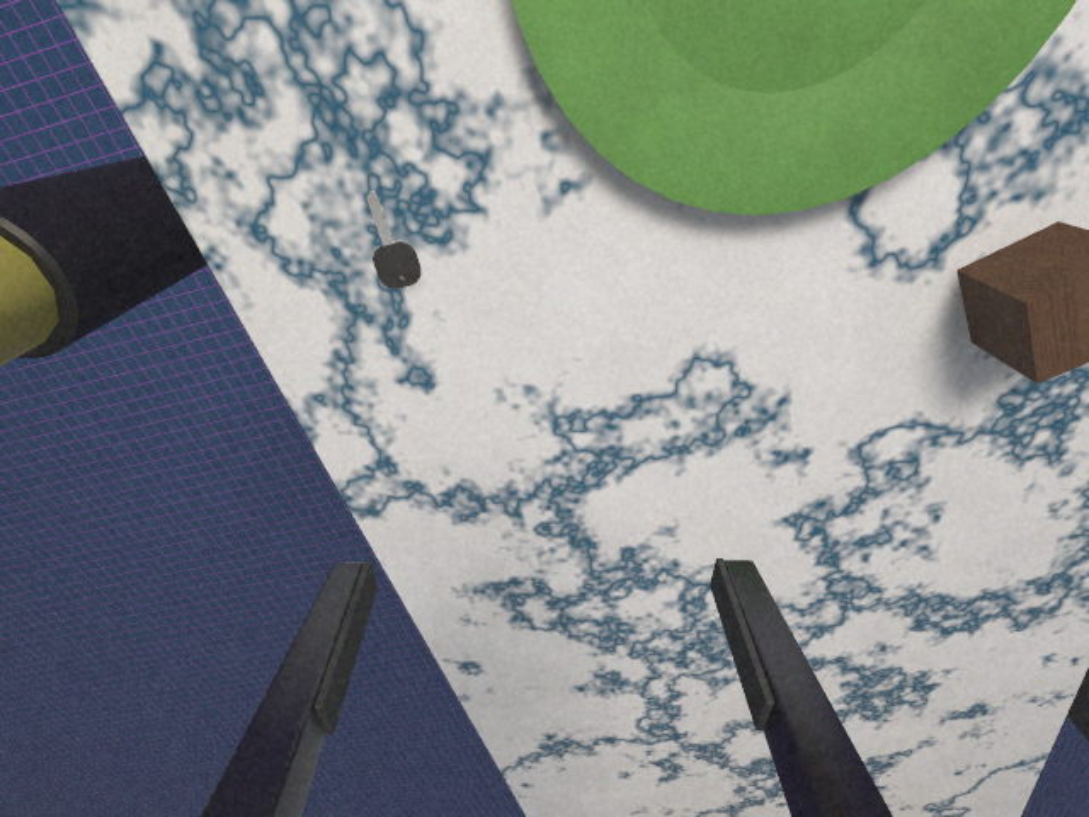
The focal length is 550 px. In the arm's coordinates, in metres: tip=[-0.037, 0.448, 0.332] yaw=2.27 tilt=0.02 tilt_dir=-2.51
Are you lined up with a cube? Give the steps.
Cube: at (1031, 302)
Spot straight below the gripper: (540, 240)
Gap right in the picture ≈ 0.247 m
Gap up in the picture ≈ -0.021 m
Picture right, in the arm's axes = (cos(yaw), sin(yaw)) = (cos(2.27), sin(2.27)) = (-0.644, 0.765)
Picture up, in the arm's axes = (-sin(yaw), cos(yaw)) = (-0.765, -0.644)
Move = gap right × picture right + gap up × picture up = 0.247 × (-0.644, 0.765) + (-0.021) × (-0.765, -0.644) = (-0.143, 0.202) m
Target = tip + move = (-0.037, 0.448) + (-0.143, 0.202) = (-0.180, 0.650) m
Length of the move = √((-0.143)² + 0.202²) = 0.247 m
Lined up (within 0.02 m)? 0.247 ≥ 0.02, so no
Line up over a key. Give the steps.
Key: at (392, 252)
Spot straight below the gripper: (540, 240)
Gap right in the picture ≈ -0.085 m
Gap up in the picture ≈ -0.006 m
Picture right, in the arm's axes = (cos(yaw), sin(yaw)) = (cos(2.27), sin(2.27)) = (-0.644, 0.765)
Picture up, in the arm's axes = (-sin(yaw), cos(yaw)) = (-0.765, -0.644)
Move = gap right × picture right + gap up × picture up = -0.085 × (-0.644, 0.765) + (-0.006) × (-0.765, -0.644) = (0.059, -0.061) m
Target = tip + move = (-0.037, 0.448) + (0.059, -0.061) = (0.022, 0.387) m
Length of the move = √(0.059² + (-0.061)²) = 0.085 m
Lined up to begin with (within 0.02 m)? 0.085 ≥ 0.02, so no
